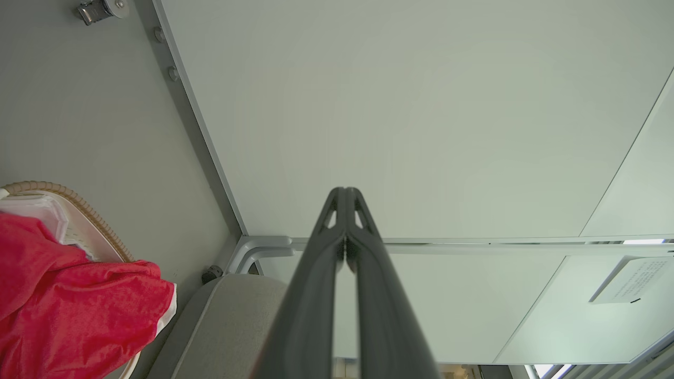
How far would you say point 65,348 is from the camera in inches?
10.32
